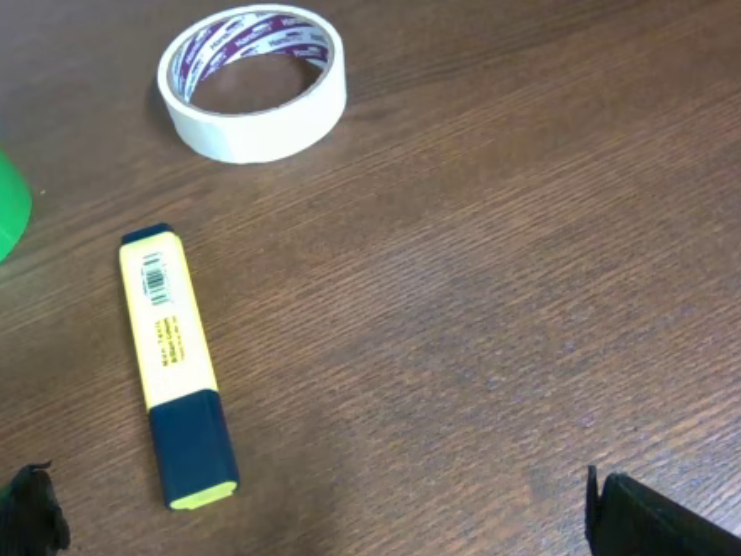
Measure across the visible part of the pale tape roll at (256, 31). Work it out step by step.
Physical size ≈ 8.8 cm
Edges: (158, 83), (345, 83)
Size in pixels = 345 - 158 = 187 px
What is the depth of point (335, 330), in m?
0.21
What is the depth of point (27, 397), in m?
0.21
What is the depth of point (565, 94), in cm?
26.6
